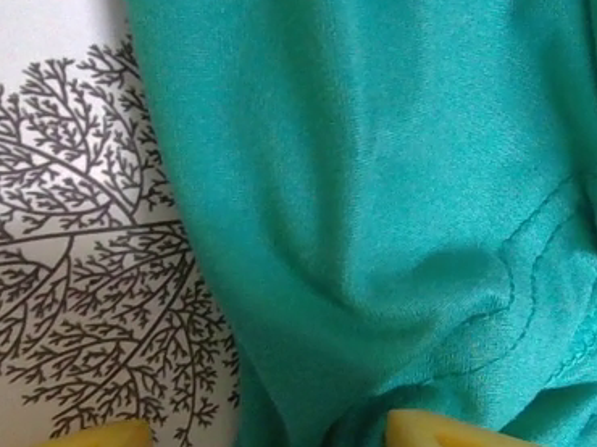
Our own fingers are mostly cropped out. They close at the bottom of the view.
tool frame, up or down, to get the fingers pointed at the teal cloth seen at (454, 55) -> Up.
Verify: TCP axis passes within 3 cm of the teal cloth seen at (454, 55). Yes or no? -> No.
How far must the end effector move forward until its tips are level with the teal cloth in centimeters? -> 3.5 cm.
